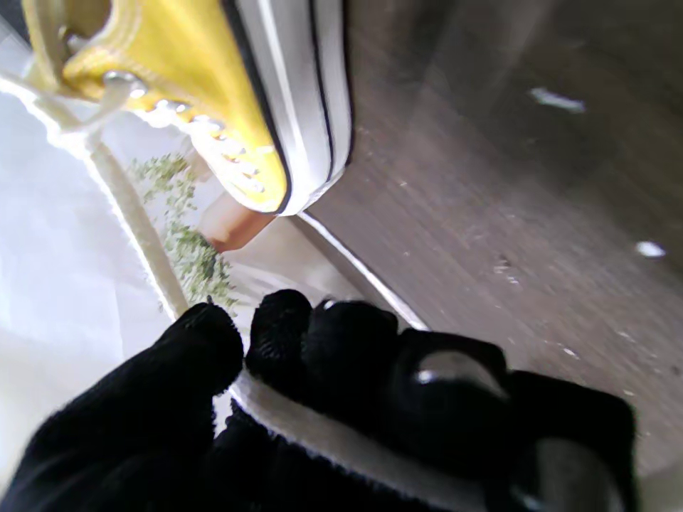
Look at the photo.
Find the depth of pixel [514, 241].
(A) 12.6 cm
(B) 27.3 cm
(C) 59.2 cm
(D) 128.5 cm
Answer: (A)
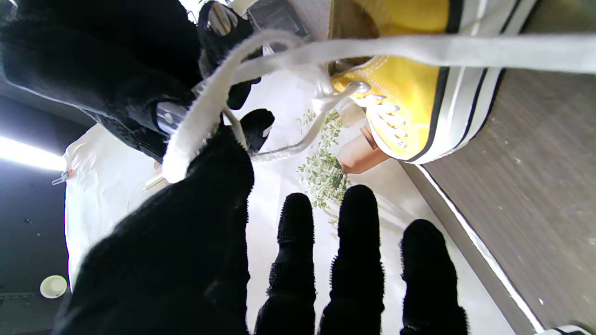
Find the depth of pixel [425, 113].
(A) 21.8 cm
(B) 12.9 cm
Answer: (B)
